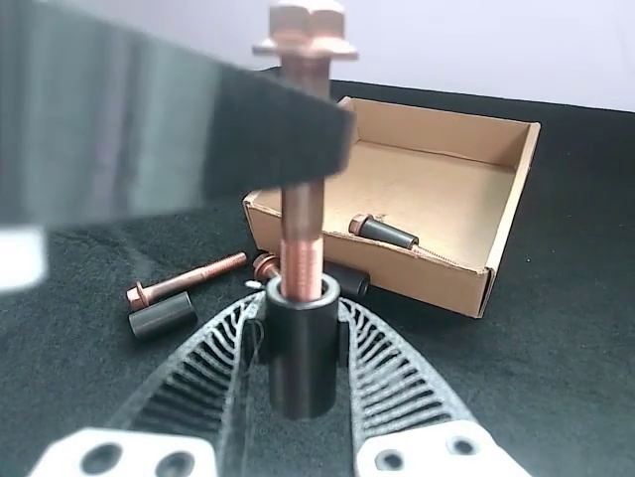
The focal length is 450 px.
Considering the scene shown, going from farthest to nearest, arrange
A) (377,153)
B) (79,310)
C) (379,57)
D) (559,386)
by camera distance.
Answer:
1. (379,57)
2. (377,153)
3. (79,310)
4. (559,386)

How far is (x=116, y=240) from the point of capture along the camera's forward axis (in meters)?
0.368

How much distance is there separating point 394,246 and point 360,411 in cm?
18.3

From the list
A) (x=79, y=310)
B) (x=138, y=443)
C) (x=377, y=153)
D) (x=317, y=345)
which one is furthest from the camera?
(x=377, y=153)

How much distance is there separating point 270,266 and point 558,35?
34.3 cm

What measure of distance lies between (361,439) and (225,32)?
57.9 cm

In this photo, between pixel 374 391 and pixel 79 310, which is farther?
pixel 79 310

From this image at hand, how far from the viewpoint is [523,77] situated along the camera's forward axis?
44.5 centimetres

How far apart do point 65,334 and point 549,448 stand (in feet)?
0.938

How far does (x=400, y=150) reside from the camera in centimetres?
39.2

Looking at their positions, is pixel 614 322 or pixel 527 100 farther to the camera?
pixel 527 100

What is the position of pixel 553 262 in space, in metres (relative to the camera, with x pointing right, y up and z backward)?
(0.155, -0.020, -0.293)

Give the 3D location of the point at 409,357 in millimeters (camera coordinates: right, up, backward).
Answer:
(22, -28, -102)

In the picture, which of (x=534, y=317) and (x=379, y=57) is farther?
(x=379, y=57)

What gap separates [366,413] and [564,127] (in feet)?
1.370

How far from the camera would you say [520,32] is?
0.424m

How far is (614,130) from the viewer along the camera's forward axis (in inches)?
16.02

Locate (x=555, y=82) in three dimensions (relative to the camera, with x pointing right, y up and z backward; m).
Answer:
(0.233, 0.144, -0.436)

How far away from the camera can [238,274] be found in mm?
312

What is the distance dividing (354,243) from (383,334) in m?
0.174

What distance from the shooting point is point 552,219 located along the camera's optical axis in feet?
1.068

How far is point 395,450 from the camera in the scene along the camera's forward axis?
0.076m

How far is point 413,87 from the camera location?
505mm
